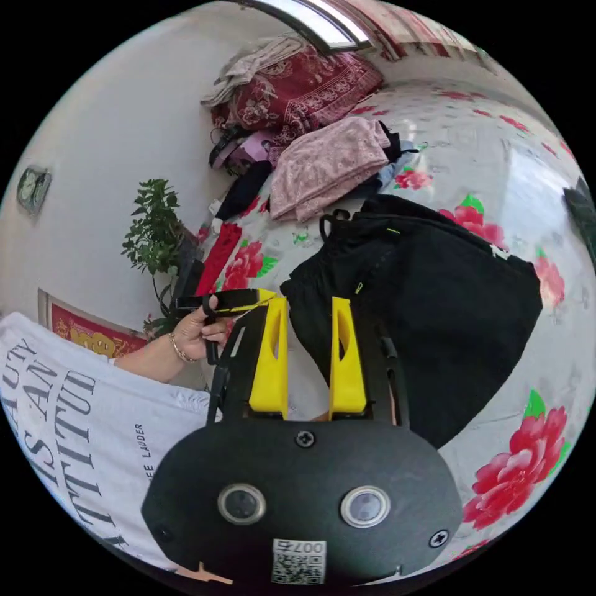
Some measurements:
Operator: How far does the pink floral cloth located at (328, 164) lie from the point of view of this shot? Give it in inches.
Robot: about 12 in
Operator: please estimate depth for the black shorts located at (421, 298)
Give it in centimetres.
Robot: about 19 cm
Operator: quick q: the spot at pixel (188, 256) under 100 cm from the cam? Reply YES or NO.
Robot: YES
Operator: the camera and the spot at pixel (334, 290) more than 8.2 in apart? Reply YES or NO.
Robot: YES
